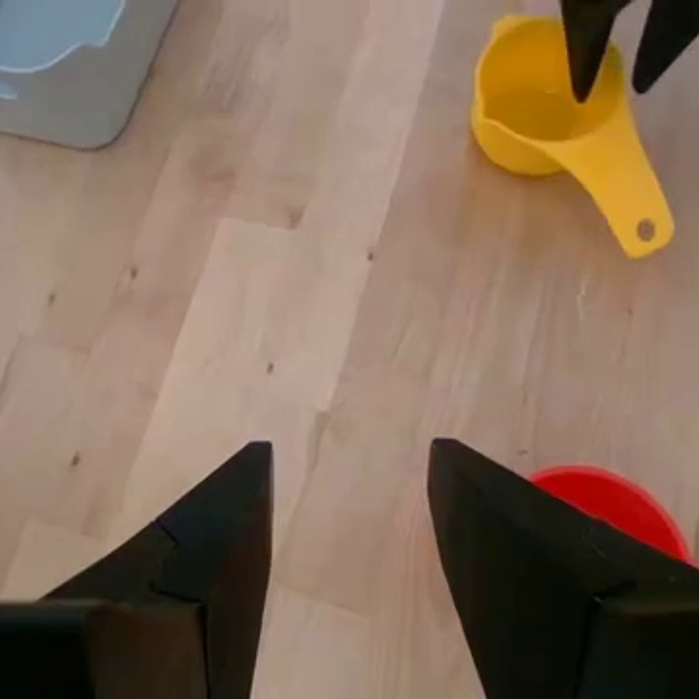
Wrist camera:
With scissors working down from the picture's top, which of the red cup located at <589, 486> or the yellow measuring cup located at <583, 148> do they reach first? the yellow measuring cup
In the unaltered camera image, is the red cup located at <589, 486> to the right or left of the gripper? right
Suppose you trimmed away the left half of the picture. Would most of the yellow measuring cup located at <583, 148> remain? yes
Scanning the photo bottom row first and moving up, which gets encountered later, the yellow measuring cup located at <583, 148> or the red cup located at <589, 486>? the yellow measuring cup
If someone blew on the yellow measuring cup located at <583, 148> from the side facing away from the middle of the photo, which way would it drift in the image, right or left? left
